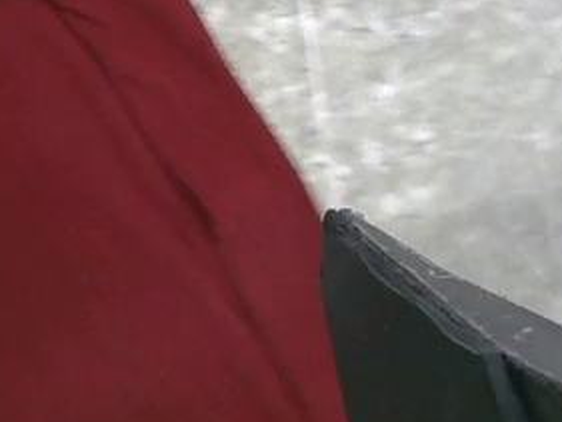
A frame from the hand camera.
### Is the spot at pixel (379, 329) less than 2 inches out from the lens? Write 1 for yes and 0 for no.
0

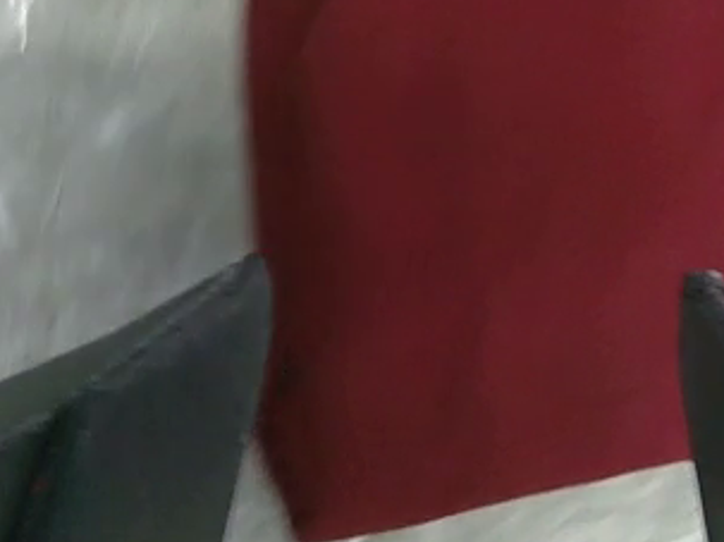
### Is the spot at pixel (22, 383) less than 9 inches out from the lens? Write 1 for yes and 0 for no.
1

